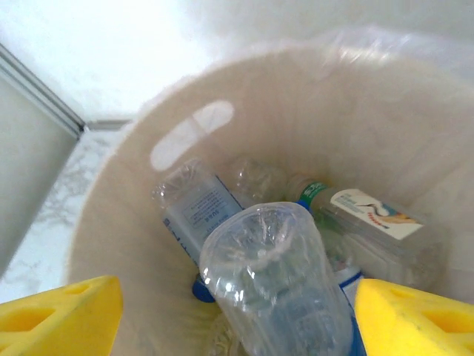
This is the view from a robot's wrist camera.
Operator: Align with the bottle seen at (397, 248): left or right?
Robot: right
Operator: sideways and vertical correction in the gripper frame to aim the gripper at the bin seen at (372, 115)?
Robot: 104 mm to the right and 23 mm up
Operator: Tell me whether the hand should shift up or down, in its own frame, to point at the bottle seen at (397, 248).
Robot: down
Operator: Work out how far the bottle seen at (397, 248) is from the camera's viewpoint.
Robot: about 216 mm
